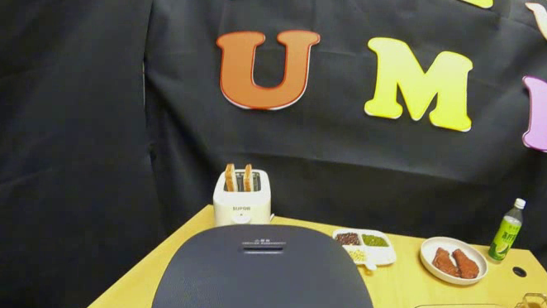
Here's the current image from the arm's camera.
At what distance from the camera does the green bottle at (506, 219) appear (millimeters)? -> 467
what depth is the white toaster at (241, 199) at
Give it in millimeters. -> 517
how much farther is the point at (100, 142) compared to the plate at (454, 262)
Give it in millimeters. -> 203
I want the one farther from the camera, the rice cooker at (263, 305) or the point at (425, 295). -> point at (425, 295)
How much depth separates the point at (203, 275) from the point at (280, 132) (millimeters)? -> 580
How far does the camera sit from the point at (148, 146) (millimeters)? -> 846
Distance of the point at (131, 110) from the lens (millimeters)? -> 781
